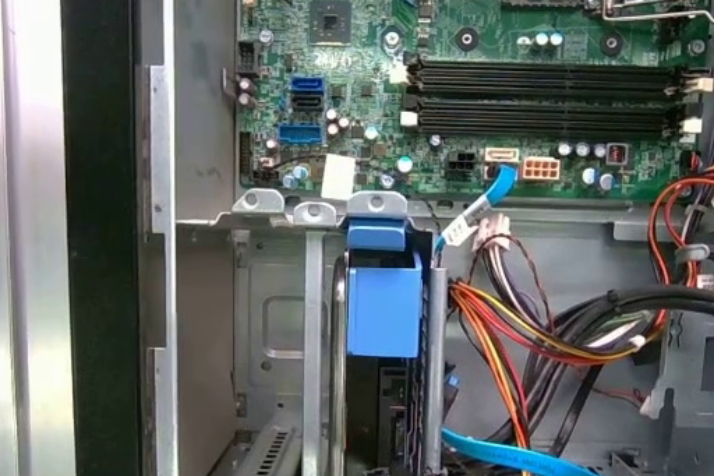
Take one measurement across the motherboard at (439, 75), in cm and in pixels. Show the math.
Actual size: about 23.4 cm
Opposite edges: (237, 73), (710, 79)
Size in pixels = sqrt((710 - 237)^2 + (79 - 73)^2) = 473 px
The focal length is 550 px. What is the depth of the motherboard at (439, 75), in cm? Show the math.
Distance from the camera = focal length * actual size / size in pixels = 550 * 23.4 / 473 = 27.2 cm
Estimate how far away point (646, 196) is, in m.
0.292
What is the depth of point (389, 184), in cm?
29.1
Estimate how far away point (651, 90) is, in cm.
28.0
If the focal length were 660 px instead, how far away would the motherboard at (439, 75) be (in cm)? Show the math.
Distance from the camera = focal length * actual size / size in pixels = 660 * 23.4 / 473 = 32.7 cm
